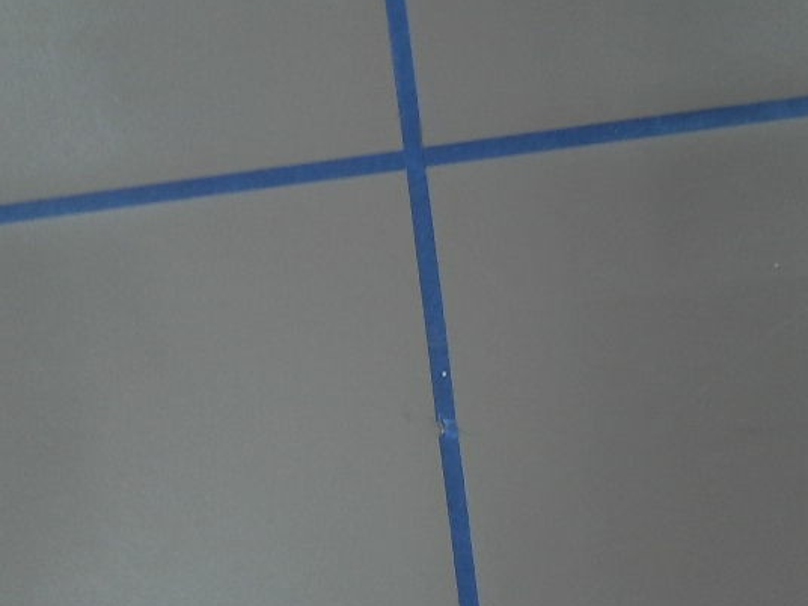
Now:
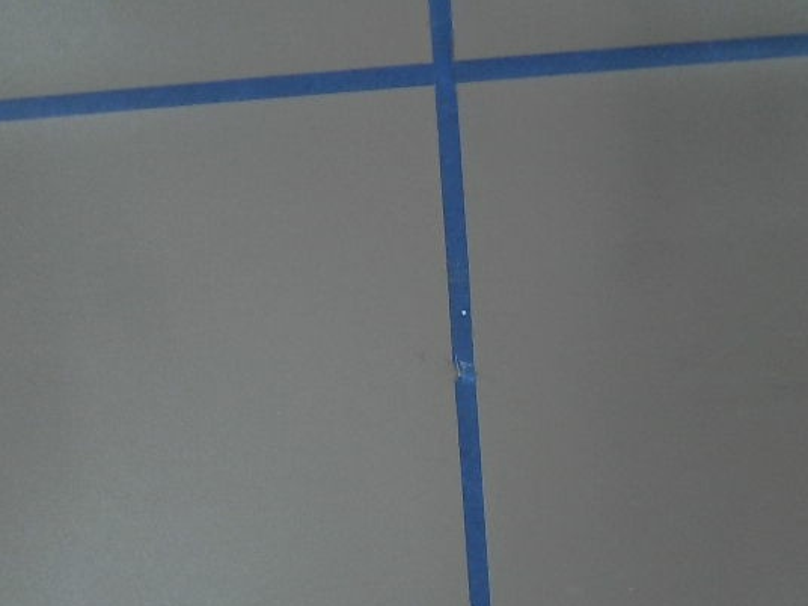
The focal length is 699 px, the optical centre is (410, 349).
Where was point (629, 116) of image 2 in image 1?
[586, 188]
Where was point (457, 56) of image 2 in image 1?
[425, 143]
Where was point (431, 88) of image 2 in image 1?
[403, 173]
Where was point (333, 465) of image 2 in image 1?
[330, 520]
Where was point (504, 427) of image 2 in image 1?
[486, 479]
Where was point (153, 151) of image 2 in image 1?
[155, 241]
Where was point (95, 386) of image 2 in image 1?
[110, 456]
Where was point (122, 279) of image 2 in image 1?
[131, 357]
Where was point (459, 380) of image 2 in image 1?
[442, 436]
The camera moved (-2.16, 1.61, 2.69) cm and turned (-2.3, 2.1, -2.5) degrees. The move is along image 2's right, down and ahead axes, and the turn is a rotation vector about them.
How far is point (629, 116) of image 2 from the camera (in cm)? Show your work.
Same point in image 1: (586, 188)
Lens distortion: small
Without the rotation = (586, 188) rotated by (2.3, -2.1, 2.5) degrees = (568, 167)
Shift in x = 568 - 629 = -61 px
Pixels from centre = 568 - 410 = 158 px
Depth = (focal length * move right - pixels from centre * move ahead) / shift = (699 * (-2.16) - 158 * 2.69) / (-61) = (-1509.84 - 425.02) / (-61) = -1934.86 / (-61) = 31.7 cm
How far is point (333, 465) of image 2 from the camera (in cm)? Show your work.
Same point in image 1: (330, 520)
Lens distortion: small
Without the rotation = (330, 520) rotated by (2.3, -2.1, 2.5) degrees = (298, 487)
Shift in x = 298 - 333 = -35 px
Pixels from centre = 298 - 410 = -112 px
Depth = (focal length * move right - pixels from centre * move ahead) / shift = (699 * (-2.16) - (-112) * 2.69) / (-35) = (-1509.84 - (-301.28)) / (-35) = -1208.56 / (-35) = 34.5 cm
